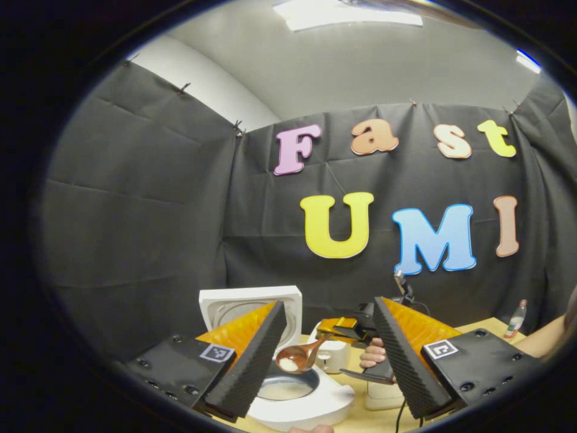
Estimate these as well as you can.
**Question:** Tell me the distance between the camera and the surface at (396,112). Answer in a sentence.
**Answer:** Looking through the camera, the surface at (396,112) is about 804mm away.

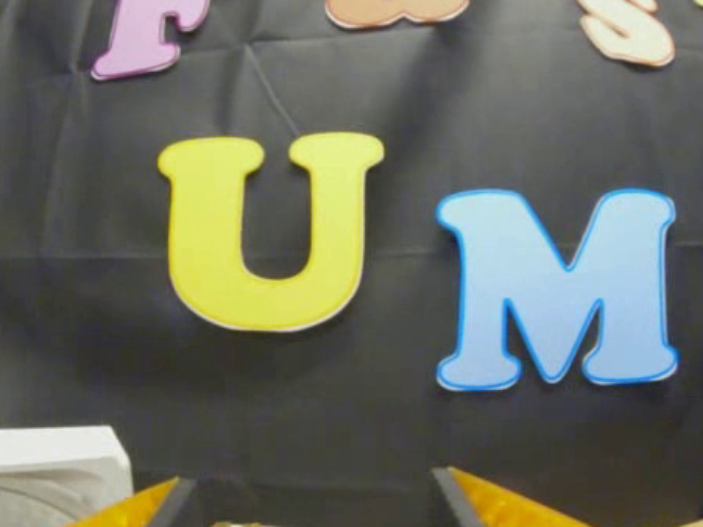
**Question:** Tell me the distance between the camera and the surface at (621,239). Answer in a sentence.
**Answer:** Looking through the camera, the surface at (621,239) is about 648mm away.

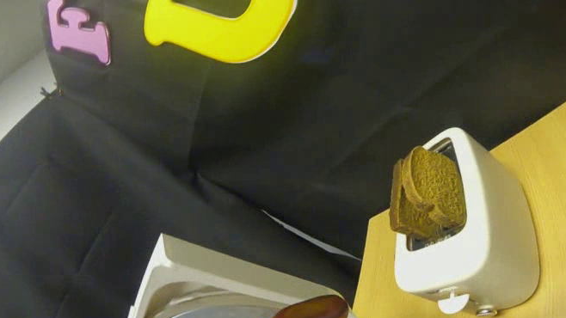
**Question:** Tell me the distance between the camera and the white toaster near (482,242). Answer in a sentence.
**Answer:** Looking through the camera, the white toaster near (482,242) is about 178mm away.

